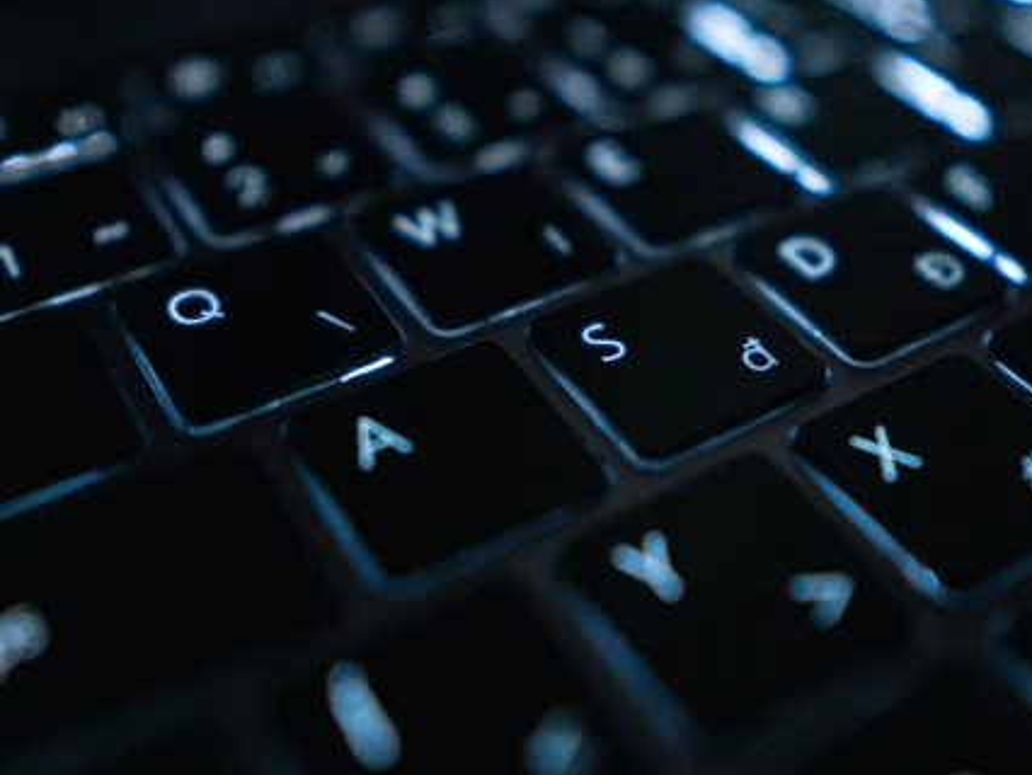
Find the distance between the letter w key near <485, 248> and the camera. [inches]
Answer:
around 4.1 inches
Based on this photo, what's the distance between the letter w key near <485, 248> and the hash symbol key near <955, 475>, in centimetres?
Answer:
around 3.5 centimetres
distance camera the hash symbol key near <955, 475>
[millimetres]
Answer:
around 88 millimetres
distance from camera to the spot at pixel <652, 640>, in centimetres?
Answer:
around 7.8 centimetres
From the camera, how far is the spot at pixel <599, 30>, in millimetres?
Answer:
around 131 millimetres
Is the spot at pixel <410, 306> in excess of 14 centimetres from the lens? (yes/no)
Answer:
no
